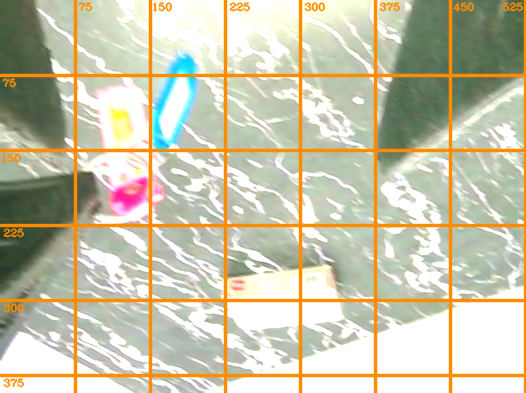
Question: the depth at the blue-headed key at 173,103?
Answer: Measured from the camera, the blue-headed key at 173,103 is 8.2 inches away.

